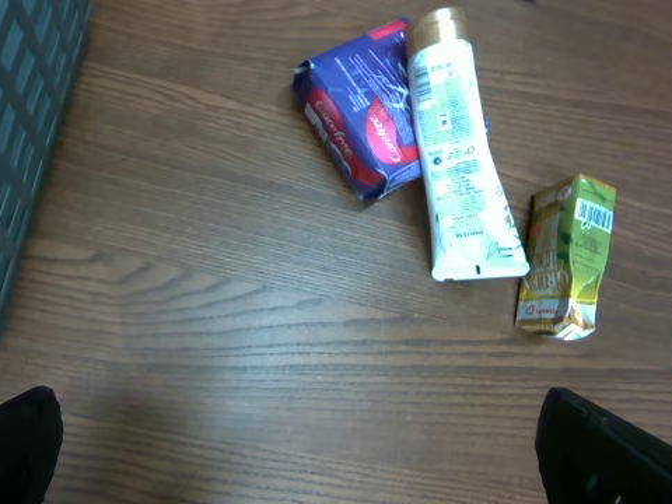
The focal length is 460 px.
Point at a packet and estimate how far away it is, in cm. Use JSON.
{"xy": [571, 228], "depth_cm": 37.2}
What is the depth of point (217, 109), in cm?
40.3
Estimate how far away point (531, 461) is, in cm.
8.9
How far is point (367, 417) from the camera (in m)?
0.363
